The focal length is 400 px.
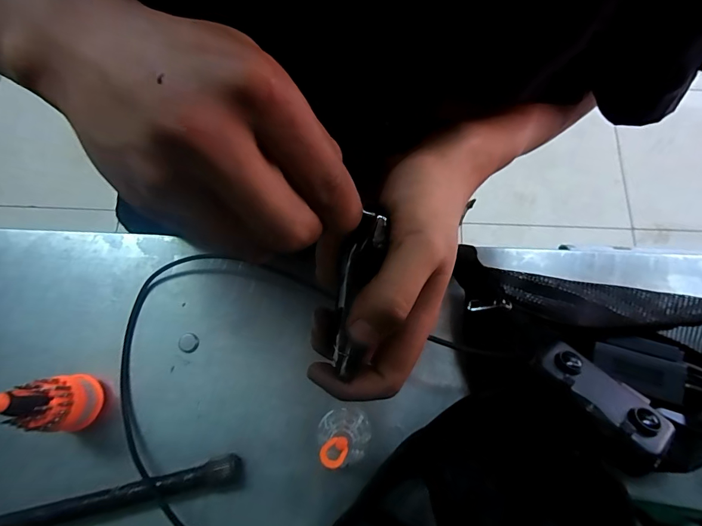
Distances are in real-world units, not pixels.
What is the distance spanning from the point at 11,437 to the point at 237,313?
9.59 inches

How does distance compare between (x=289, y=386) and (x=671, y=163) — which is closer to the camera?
(x=289, y=386)

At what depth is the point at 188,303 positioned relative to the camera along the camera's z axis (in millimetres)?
437

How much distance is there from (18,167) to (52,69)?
1639 millimetres

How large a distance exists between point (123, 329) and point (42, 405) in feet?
0.338

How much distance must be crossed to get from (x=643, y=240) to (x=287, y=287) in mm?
1434

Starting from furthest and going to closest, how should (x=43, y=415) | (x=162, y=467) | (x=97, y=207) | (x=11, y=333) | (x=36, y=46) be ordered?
(x=97, y=207), (x=11, y=333), (x=162, y=467), (x=43, y=415), (x=36, y=46)

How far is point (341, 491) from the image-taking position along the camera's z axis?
1.236 ft

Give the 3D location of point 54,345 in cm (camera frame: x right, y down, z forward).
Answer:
(-30.8, 8.6, 42.4)

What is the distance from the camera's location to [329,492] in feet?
1.239

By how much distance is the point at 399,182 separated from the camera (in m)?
0.192

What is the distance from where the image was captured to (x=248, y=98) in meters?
0.125

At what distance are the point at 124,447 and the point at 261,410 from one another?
13.5cm

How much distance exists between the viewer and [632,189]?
143.6 centimetres

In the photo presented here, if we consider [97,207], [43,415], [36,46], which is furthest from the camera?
[97,207]

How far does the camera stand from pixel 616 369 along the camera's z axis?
0.331 meters

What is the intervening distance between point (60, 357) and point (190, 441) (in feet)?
0.534

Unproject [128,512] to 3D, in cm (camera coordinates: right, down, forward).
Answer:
(-20.1, 22.5, 36.6)

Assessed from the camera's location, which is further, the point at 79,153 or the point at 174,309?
the point at 79,153

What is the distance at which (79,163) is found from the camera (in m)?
1.442

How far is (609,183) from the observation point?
4.829 ft

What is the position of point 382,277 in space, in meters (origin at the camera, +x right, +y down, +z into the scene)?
(0.014, 0.006, 0.171)
